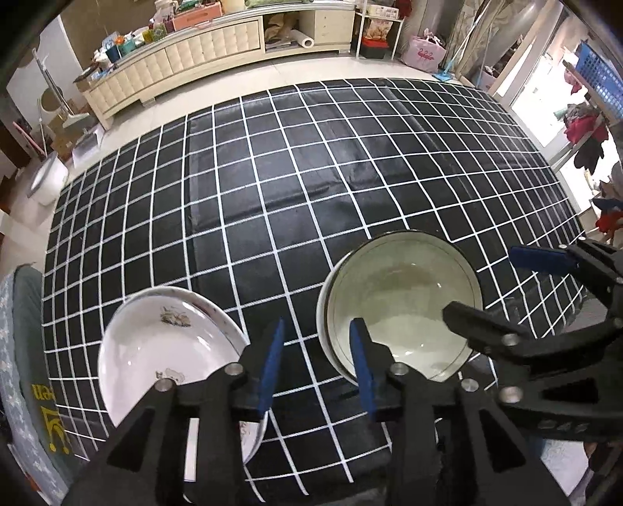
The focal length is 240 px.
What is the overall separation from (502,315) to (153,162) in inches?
21.51

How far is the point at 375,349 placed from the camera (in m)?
0.093

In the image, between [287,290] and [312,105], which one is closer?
[287,290]

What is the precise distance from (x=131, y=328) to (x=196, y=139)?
0.282m

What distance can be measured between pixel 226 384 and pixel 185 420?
0.025 m

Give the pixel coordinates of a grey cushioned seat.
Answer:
[23, 370]

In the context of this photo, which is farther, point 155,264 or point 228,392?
point 155,264

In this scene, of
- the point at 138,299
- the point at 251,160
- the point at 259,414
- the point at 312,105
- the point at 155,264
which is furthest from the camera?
the point at 312,105

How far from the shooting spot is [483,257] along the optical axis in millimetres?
256

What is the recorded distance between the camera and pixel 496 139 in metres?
0.346

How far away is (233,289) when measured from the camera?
9.17 inches

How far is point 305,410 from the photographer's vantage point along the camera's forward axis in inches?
7.75

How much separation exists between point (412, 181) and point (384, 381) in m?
0.280

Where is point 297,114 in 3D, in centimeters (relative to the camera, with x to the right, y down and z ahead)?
(-2.7, -22.9, 32.2)

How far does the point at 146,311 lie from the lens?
180 millimetres

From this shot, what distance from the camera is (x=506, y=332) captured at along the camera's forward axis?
3.02 inches

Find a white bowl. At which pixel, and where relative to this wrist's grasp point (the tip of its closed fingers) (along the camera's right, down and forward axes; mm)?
(401, 304), offset (68, -1, 44)

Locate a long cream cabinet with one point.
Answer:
[187,58]

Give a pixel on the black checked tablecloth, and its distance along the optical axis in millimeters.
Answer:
(273, 175), 280 millimeters

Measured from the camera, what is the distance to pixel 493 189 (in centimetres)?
29.6

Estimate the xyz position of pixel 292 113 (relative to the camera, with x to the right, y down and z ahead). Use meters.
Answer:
(-0.035, -0.231, 0.322)
